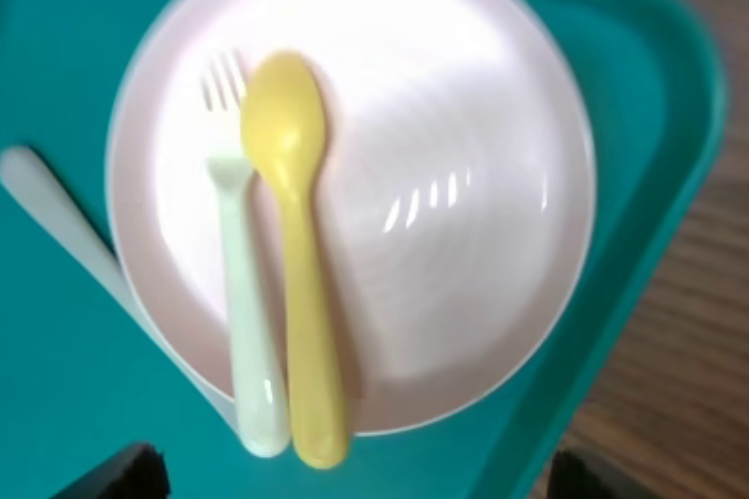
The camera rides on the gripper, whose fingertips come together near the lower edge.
Query: How far must the fingertips go to be at the white bowl at pixel <456, 199>, in millimetres? Reply in plain English.
Result: Roughly 152 mm.
Query: Estimate how much forward motion is left before the fingertips come level with the yellow spoon at pixel <282, 125>. In millimetres, please. Reply in plain English.
Result: About 165 mm.
Query: The yellow spoon at pixel <282, 125> sits on which side of the fingers, left or right? Reply in plain English.
Result: The answer is left.
Query: In the wrist camera, up or down from the end effector centerline, how far is the yellow spoon at pixel <282, 125>, in millimetres? Reply in plain English.
Result: 17 mm up in the wrist view.
